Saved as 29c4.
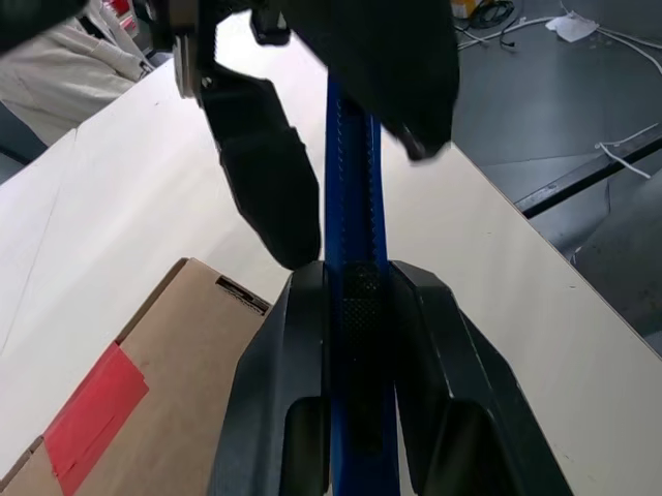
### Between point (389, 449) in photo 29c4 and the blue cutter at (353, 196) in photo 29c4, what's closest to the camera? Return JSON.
{"result": "point (389, 449) in photo 29c4"}

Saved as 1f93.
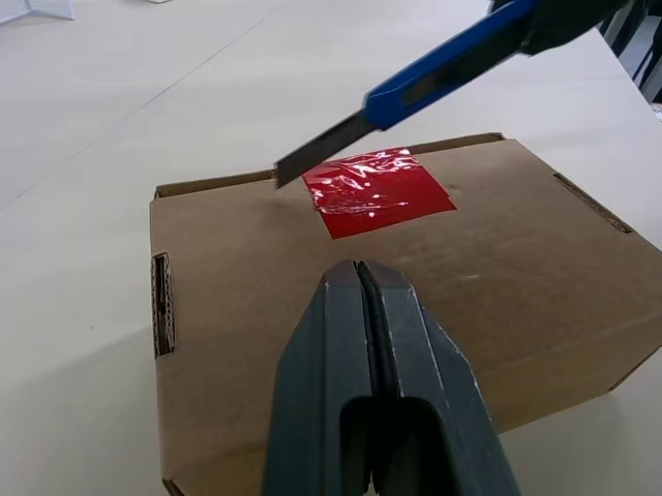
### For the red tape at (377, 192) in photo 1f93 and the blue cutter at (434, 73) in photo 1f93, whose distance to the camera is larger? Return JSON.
{"result": "red tape"}

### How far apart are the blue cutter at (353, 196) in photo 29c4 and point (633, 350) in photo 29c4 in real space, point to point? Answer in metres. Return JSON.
{"result_m": 0.128}

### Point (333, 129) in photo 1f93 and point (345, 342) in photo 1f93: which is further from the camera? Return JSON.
{"result": "point (333, 129) in photo 1f93"}

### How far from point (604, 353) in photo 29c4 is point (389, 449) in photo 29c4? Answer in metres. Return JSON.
{"result_m": 0.119}

